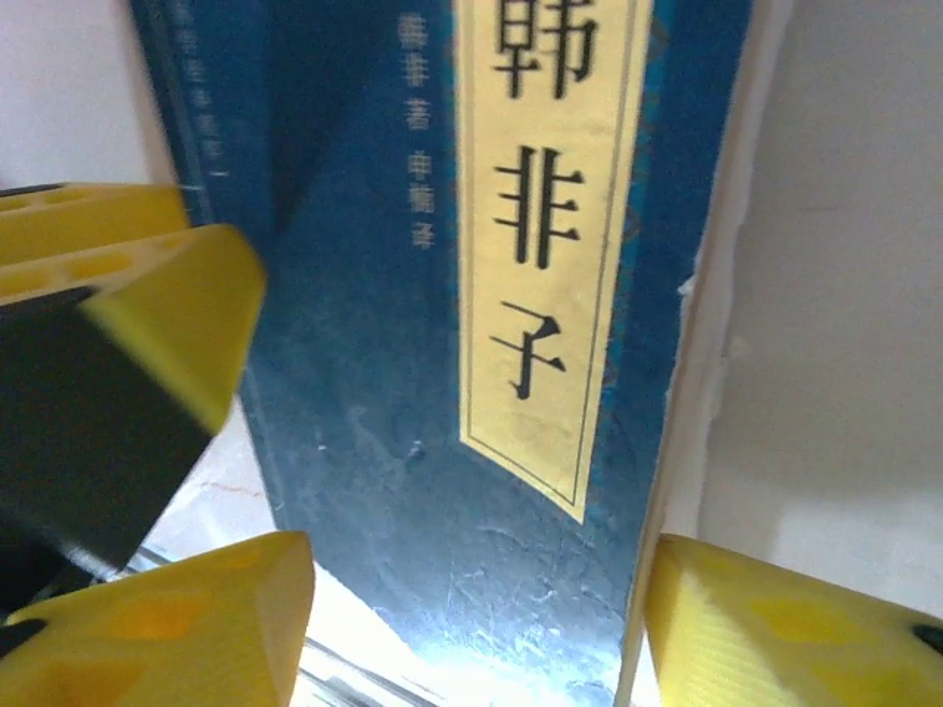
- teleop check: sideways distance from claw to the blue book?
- left 2mm
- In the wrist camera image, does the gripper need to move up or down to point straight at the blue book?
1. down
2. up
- 2. up
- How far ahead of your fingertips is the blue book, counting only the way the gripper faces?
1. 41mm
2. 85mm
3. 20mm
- 3. 20mm
